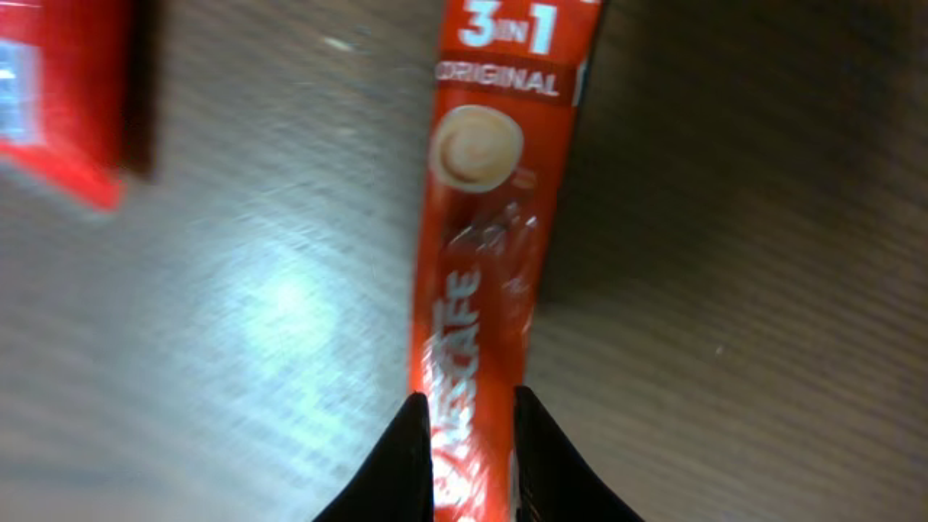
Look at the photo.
> If the box drawn around the white printed label at (x=26, y=137) is expanded until it covers the packet at (x=511, y=70) too, which vertical edge of the box stays where it was, the right or left one?
[a] right
[b] left
[b] left
> Turn the photo upside down with a half-turn. Is the white printed label at (x=26, y=137) then to the left or right of the packet at (x=511, y=70)?
[a] left
[b] right
[b] right
